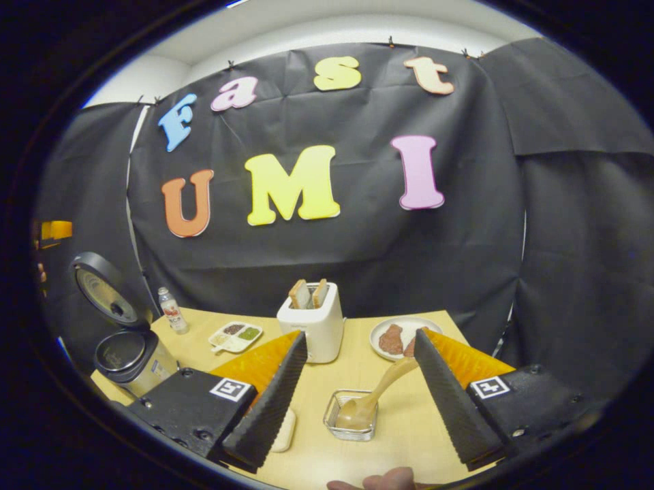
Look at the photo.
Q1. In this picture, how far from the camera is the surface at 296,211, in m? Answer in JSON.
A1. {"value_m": 0.773}

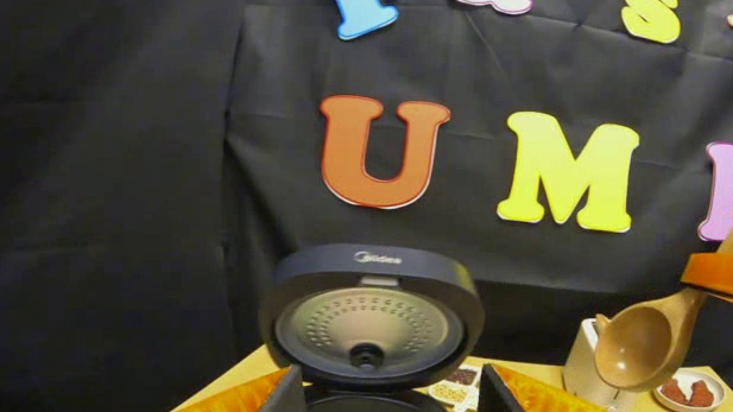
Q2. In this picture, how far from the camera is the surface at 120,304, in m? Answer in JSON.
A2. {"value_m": 0.755}

